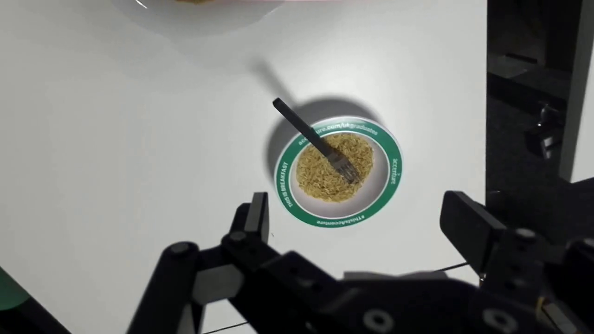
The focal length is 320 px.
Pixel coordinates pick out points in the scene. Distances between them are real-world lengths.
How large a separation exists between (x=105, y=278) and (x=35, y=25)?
378 millimetres

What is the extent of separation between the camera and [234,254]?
10.5 centimetres

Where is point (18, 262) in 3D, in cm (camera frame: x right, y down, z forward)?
(-42.0, 14.8, 48.9)

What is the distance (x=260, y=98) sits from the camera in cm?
39.6

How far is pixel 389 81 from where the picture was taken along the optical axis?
0.398 m

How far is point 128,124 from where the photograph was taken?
0.398 meters

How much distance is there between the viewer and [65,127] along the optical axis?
394 millimetres

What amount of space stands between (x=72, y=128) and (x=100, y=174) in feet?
0.224

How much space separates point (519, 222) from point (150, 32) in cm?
183.7

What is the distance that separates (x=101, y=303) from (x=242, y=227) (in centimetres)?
56.0

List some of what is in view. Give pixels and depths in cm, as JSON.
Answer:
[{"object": "smooth white table", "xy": [139, 163], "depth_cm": 42.4}, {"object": "smaller round bowl", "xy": [395, 155], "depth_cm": 39.5}, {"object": "dark-handled metal fork", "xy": [319, 143], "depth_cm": 37.2}]

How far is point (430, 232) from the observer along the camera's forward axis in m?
0.528

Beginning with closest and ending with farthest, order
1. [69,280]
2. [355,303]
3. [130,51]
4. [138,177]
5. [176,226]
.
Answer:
1. [355,303]
2. [130,51]
3. [138,177]
4. [176,226]
5. [69,280]

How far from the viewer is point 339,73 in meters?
0.388

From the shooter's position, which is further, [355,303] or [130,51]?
[130,51]

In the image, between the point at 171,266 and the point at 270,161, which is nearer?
the point at 171,266

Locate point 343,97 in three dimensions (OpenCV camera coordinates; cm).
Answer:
(6.5, -8.8, 40.3)

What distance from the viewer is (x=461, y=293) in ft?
0.270
